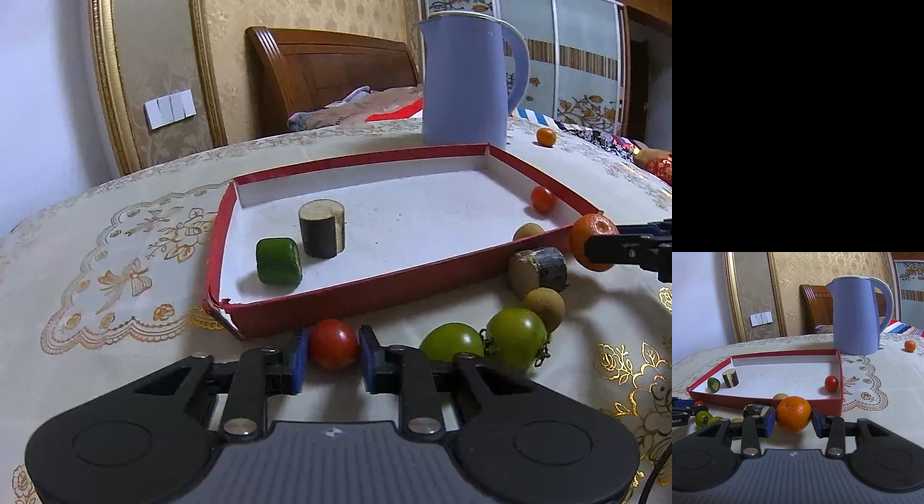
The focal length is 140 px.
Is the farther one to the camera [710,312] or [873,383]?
[710,312]

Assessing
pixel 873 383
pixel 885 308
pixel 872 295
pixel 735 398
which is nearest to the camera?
pixel 735 398

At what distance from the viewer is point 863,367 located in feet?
1.040

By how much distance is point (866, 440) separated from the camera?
63 millimetres

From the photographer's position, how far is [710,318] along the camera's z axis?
90.1cm

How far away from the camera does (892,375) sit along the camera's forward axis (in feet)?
0.887

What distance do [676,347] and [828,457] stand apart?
121.8cm

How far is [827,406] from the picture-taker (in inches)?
7.49

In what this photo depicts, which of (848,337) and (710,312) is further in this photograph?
(710,312)

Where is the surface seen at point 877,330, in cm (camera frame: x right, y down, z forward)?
(24.7, -14.3, 37.8)

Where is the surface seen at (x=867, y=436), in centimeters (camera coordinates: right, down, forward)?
(3.8, 3.2, 6.7)

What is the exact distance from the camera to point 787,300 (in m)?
1.144

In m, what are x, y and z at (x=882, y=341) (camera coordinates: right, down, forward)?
(0.334, -0.141, 0.484)

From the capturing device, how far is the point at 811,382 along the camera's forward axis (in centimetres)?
28.7

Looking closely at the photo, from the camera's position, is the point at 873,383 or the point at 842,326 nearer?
the point at 873,383

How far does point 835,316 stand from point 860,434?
0.406 m

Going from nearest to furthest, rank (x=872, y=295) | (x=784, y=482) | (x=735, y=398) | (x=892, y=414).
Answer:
(x=784, y=482) < (x=892, y=414) < (x=735, y=398) < (x=872, y=295)

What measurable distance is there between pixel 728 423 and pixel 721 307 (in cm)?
115.8

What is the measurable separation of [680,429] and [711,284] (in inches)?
44.16

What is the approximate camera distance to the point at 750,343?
2.287 ft

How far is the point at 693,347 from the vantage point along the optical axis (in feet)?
2.907

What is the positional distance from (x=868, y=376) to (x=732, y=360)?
1.261ft

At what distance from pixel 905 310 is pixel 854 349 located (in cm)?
349.4
